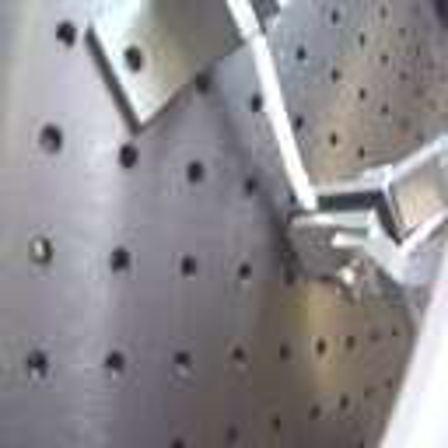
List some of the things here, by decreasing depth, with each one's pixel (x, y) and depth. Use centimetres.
white rod: [285, 138], 13.4 cm
metal plate: [155, 295], 12.3 cm
silver metal bracket: [148, 50], 11.5 cm

